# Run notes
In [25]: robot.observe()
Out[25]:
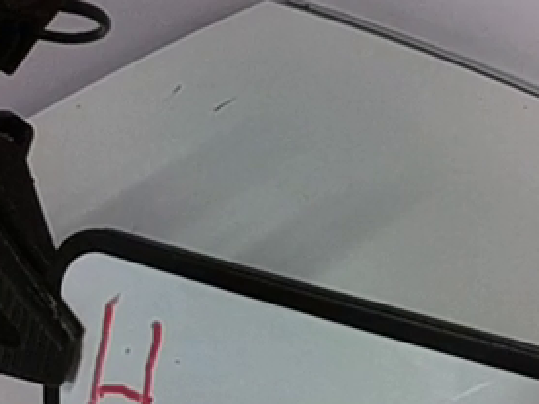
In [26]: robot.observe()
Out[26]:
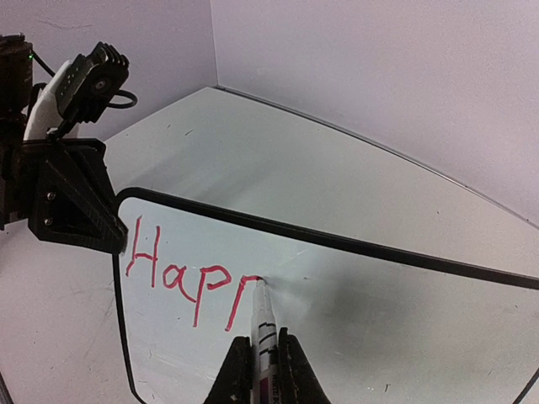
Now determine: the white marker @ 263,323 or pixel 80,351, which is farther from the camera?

Pixel 80,351

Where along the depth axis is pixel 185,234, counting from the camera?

15.5 centimeters

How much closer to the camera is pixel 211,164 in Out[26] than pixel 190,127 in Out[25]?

8.0 centimeters

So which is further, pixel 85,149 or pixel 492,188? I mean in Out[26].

Pixel 492,188

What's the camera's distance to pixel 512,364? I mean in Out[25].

12.2 centimeters

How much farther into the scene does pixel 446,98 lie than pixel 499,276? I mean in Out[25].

17.0 centimeters

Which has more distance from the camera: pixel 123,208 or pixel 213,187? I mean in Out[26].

Pixel 213,187

